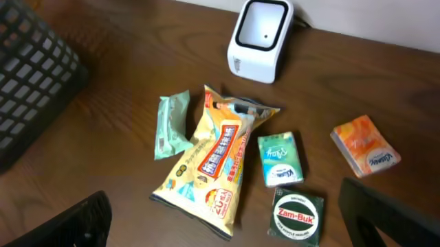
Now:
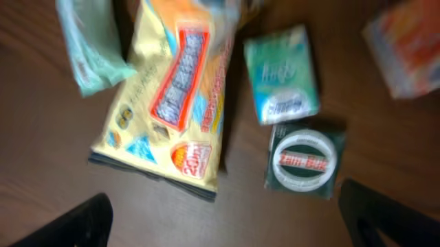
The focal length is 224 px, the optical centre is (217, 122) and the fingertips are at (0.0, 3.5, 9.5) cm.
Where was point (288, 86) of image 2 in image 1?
[283, 160]
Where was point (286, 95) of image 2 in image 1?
[282, 166]
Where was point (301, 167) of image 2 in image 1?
[294, 219]
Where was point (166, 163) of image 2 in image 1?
[201, 201]
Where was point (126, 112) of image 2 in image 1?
[182, 166]
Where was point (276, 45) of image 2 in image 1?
[276, 137]
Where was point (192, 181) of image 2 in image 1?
[216, 221]
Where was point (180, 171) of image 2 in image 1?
[209, 209]
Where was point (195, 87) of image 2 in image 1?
[227, 153]
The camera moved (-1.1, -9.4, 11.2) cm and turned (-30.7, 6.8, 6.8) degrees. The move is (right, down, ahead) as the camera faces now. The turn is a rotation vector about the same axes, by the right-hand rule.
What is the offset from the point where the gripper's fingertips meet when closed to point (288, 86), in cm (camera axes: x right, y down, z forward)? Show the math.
Same point in image 1: (283, 160)
Lens distortion: small
Without the rotation = (283, 160) rotated by (30.7, -6.8, -6.8) degrees = (254, 29)
Shift in y = 29 - 86 = -57 px
Pixels from centre = 29 - 122 = -93 px
Depth = (focal length × move down - pixels from centre × move ahead) / shift = (224 × (-9.4) - (-93) × 11.2) / (-57) = (-2105.6 - (-1041.6)) / (-57) = -1064 / (-57) = 18.7 cm
Right of the camera = (x - centre x) × depth / focal length = (288 - 217) × 18.7 / 224 = 5.9 cm
Down from the camera = (y - centre y) × depth / focal length = (86 - 122) × 18.7 / 224 = -3.0 cm
From the fingertips = (right, down, depth) - fingertips = (5.9, -3.0, 18.7) - (0.0, 3.5, 9.5) = (5.9, -6.5, 9.2) cm
Would closing now pinch that exact spot? no
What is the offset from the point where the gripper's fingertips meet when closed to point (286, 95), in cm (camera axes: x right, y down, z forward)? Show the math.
Same point in image 1: (282, 166)
Lens distortion: small
Without the rotation = (282, 166) rotated by (30.7, -6.8, -6.8) degrees = (253, 36)
Shift in y = 36 - 95 = -59 px
Pixels from centre = 36 - 122 = -86 px
Depth = (focal length × move down - pixels from centre × move ahead) / shift = (224 × (-9.4) - (-86) × 11.2) / (-59) = (-2105.6 - (-963.2)) / (-59) = -1142.4 / (-59) = 19.4 cm
Right of the camera = (x - centre x) × depth / focal length = (286 - 217) × 19.4 / 224 = 6.0 cm
Down from the camera = (y - centre y) × depth / focal length = (95 - 122) × 19.4 / 224 = -2.3 cm
From the fingertips = (right, down, depth) - fingertips = (6.0, -2.3, 19.4) - (0.0, 3.5, 9.5) = (6.0, -5.8, 9.9) cm
Would closing now pinch that exact spot? no
